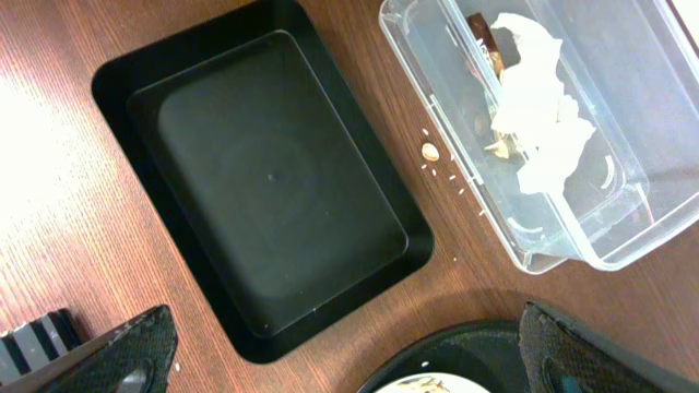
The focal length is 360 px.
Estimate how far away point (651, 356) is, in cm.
38.7
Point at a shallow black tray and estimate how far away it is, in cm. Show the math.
Position in the image: (295, 222)
Endpoints: (184, 31), (346, 313)
Size in pixels = √((346 - 184)² + (313 - 31)²) = 325 px
Actual size ≈ 28.1 cm
Depth = focal length · actual size / size in pixels = 360 · 28.1 / 325 = 31.1 cm
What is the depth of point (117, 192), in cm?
30.4
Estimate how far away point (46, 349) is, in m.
0.266
